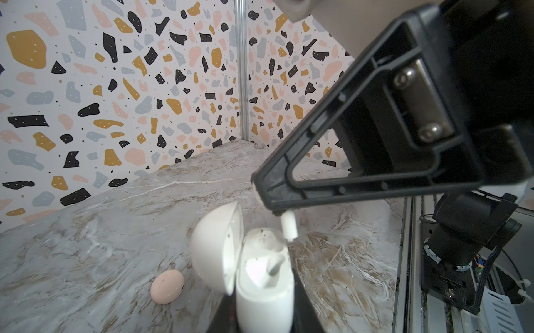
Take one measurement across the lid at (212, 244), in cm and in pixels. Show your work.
Actual size ~ 2.0 cm
Edges: (190, 240), (240, 249)
Apparent size = sqrt((240 - 190)**2 + (249 - 240)**2) = 51 px
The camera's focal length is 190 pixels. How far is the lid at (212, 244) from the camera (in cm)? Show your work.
Distance from the camera = focal length * actual size / apparent size = 190 * 2.0 / 51 = 7.5 cm
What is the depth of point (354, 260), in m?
0.364
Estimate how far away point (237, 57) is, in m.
0.813
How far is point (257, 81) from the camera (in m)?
0.845
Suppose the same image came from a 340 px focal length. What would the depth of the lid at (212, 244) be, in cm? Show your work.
Distance from the camera = focal length * actual size / apparent size = 340 * 2.0 / 51 = 13.3 cm
